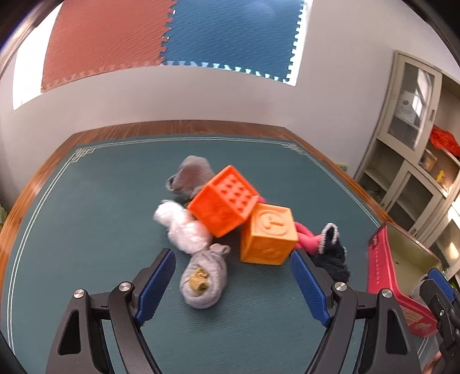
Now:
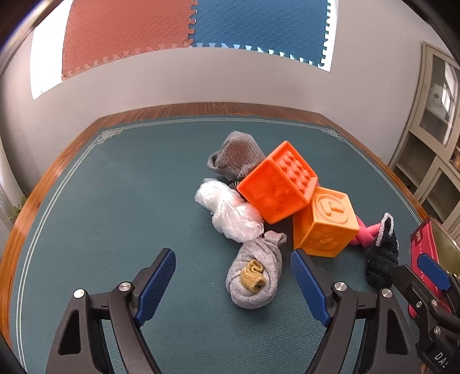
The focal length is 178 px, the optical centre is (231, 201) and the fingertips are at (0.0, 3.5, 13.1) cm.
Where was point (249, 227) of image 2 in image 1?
[194, 241]
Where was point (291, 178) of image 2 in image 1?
[230, 199]
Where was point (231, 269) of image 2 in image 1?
[183, 275]
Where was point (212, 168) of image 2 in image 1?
[169, 190]
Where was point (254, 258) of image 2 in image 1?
[200, 266]
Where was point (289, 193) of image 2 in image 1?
[229, 212]
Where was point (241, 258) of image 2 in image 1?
[190, 266]
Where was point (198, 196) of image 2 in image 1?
[155, 216]
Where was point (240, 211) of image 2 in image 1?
[189, 228]
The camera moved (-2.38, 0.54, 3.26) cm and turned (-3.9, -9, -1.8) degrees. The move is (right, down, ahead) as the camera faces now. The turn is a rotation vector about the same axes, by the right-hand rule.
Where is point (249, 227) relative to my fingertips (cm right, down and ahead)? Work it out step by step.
Same point in image 1: (194, 241)
Lens distortion: too large to triangulate
Depth ≈ 13.8 cm
Right of the camera = (x − centre x) × depth / focal length = (249 − 231) × 13.8 / 178 = 1.4 cm
Down from the camera = (y − centre y) × depth / focal length = (227 − 201) × 13.8 / 178 = 2.0 cm
From the fingertips = (right, down, depth) − fingertips = (1.4, 2.0, 13.8) − (0.0, 3.5, 13.1) = (1.4, -1.5, 0.7) cm
Is that point where the fingertips would close? maybe
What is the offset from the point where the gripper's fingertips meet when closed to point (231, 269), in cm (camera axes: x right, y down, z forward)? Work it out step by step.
Same point in image 1: (183, 275)
Lens distortion: too large to triangulate
Depth ≈ 13.7 cm
Right of the camera ≈ 0.0 cm
Down from the camera ≈ 5.5 cm
From the fingertips = (right, down, depth) − fingertips = (0.0, 5.5, 13.7) − (0.0, 3.5, 13.1) = (0.0, 2.0, 0.6) cm
Is that point where the fingertips would close? no
